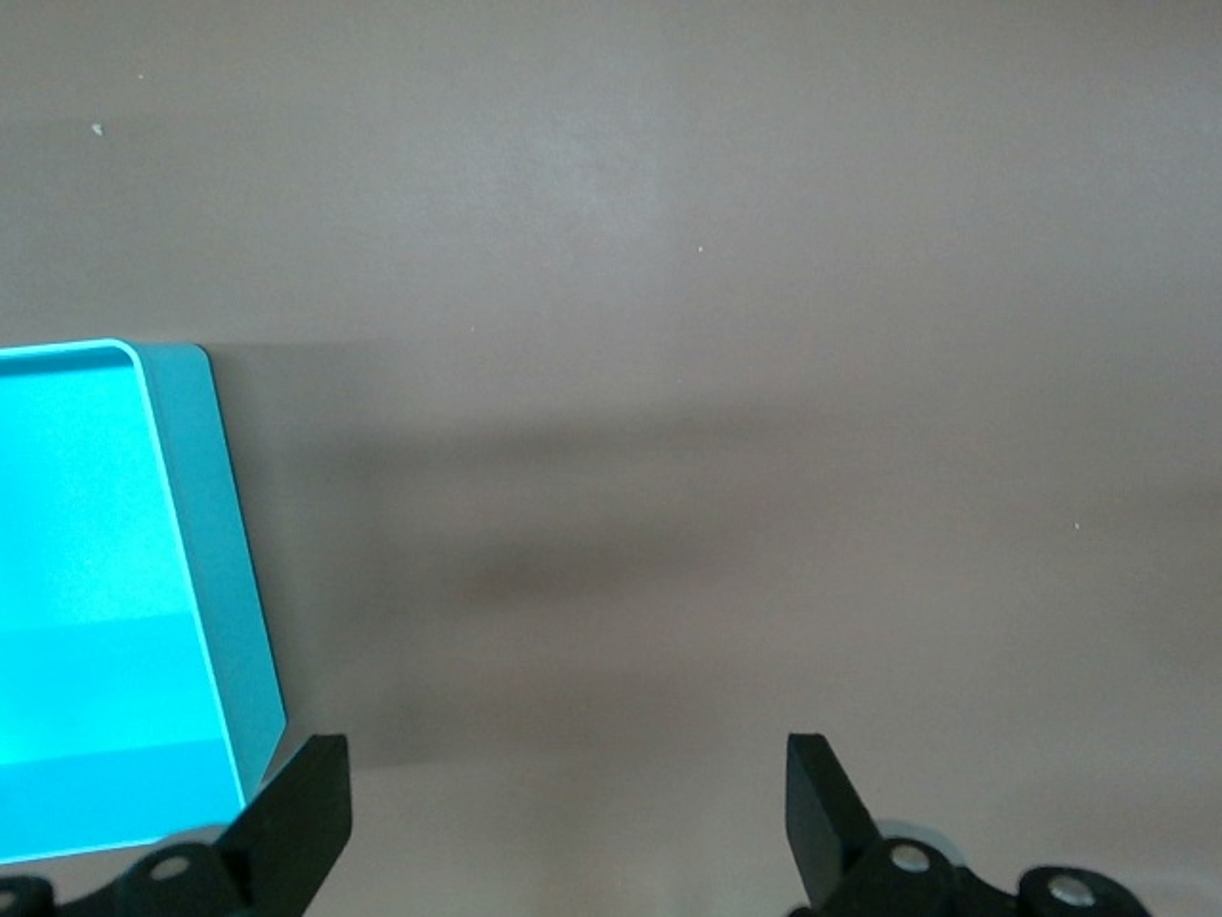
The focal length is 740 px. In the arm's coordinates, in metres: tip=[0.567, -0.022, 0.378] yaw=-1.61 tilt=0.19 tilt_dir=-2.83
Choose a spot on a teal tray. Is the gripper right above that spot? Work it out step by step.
Teal tray: at (216, 554)
Spot straight below the gripper: (566, 414)
Error right in the picture ~ -0.231 m
Error up in the picture ~ -0.072 m
Picture right, in the arm's axes = (cos(yaw), sin(yaw)) = (cos(-1.61), sin(-1.61)) = (-0.039, -0.999)
Picture up, in the arm's axes = (-sin(yaw), cos(yaw)) = (0.999, -0.039)
Move = error right * picture right + error up * picture up = -0.231 * (-0.039, -0.999) + (-0.072) * (0.999, -0.039) = (-0.063, 0.234) m
New position = tip + move = (0.567, -0.022) + (-0.063, 0.234) = (0.504, 0.212) m
Length of the move = sqrt((-0.063)**2 + 0.234**2) = 0.242 m
Lined up (within 0.02 m)? 0.242 >= 0.02, so no
